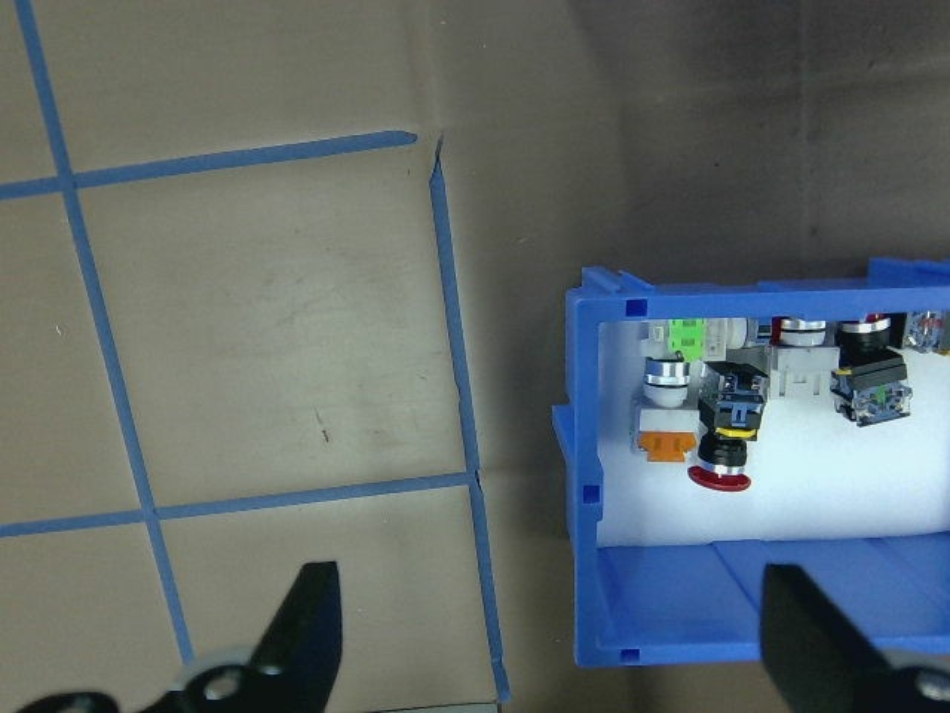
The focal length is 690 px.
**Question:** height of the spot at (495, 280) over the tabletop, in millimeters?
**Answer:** 0

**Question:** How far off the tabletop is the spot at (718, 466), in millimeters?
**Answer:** 64

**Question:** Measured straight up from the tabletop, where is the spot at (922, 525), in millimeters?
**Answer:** 30

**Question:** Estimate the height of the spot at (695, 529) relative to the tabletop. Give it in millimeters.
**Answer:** 31

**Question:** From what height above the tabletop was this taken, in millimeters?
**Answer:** 461

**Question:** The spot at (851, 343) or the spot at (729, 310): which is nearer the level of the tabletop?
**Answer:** spot at (851, 343)

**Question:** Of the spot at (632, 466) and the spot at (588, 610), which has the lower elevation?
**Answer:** spot at (632, 466)

